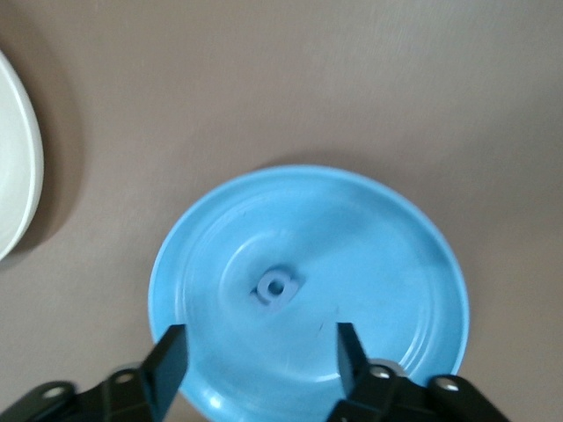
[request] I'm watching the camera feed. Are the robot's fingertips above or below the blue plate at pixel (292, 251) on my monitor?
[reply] below
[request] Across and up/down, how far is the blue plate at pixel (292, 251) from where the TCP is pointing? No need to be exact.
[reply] 17 mm right, 28 mm up
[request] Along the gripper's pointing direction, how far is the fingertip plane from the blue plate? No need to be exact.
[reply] 59 mm
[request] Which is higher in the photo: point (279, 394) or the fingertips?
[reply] the fingertips
